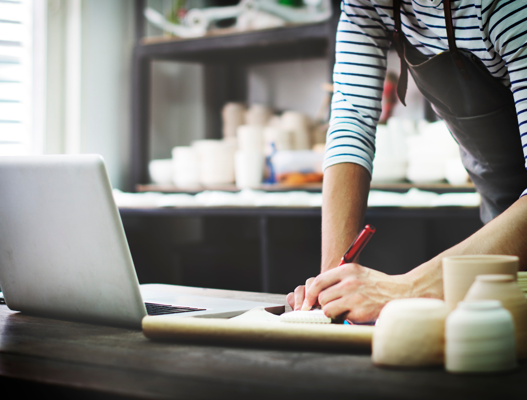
(1) How much is the distance from the white ceramic jar at x=410, y=333 to the point at x=427, y=16? Give it in m. Number only.
Solution: 0.7
(2) ok so the white ceramic jar at x=410, y=333 and the red marker pen at x=354, y=250, which one is further away from the camera in this shot
Solution: red marker pen
(3) Please report the distance between the lens and the laptop keyboard at x=167, y=309. Give it in m. Number only.
Solution: 1.3
(4) What's the range from the camera to the point at x=85, y=250? Give it in m. Number only.
Solution: 1.2
(5) So how far away from us is the point at x=427, y=16 in this picture? Give it in m. Number only.
Solution: 1.5
(6) nearer the camera? the point at x=366, y=59 or the point at x=373, y=294
Solution: point at x=373, y=294
(7) Compute the norm of the vector from the red marker pen at x=354, y=250 to the laptop keyboard at x=167, y=309. Give it in m. Number only.
Solution: 0.3
